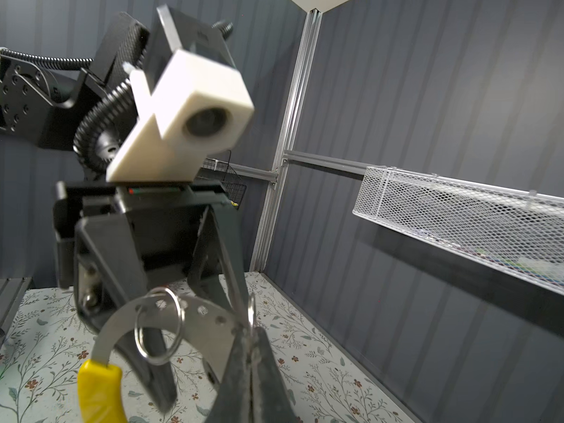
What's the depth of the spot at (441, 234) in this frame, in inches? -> 18.6 inches
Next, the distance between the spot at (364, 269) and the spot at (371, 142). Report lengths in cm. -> 33.0 centimetres
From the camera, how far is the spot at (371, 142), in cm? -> 69.3 centimetres
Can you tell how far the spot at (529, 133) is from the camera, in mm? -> 470 millimetres
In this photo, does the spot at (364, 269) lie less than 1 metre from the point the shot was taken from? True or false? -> true
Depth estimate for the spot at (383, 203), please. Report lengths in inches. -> 21.4 inches
